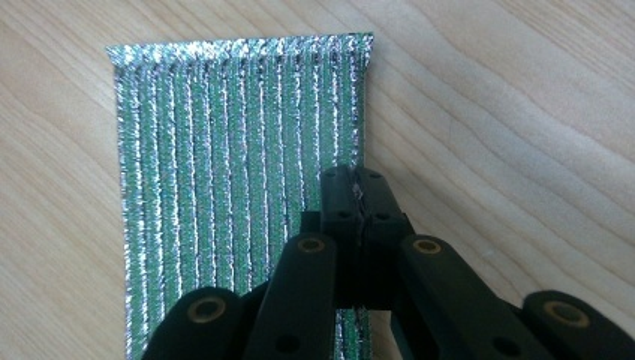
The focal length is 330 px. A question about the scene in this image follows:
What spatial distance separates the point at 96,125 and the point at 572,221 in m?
0.186

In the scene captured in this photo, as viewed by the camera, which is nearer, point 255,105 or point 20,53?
point 255,105

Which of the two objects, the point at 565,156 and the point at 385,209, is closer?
the point at 385,209

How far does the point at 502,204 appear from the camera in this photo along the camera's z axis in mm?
114

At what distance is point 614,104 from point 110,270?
0.656ft

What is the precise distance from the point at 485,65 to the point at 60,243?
0.609 feet

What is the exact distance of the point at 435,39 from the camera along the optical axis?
0.115 metres

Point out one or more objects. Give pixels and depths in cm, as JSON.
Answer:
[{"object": "table", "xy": [511, 113], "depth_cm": 11.2}]

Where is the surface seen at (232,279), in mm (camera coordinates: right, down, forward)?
(-29, 34, 112)

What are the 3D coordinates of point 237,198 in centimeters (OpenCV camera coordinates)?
(-2.7, 0.6, 11.0)

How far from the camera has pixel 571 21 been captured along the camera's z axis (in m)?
0.109

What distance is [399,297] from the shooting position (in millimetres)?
75

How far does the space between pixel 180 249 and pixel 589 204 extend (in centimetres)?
14.2

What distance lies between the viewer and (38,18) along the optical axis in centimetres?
13.8

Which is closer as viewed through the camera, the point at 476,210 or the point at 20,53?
the point at 476,210

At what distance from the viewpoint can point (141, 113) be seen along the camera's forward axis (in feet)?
0.366

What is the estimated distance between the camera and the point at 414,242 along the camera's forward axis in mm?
75

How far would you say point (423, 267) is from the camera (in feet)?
0.215
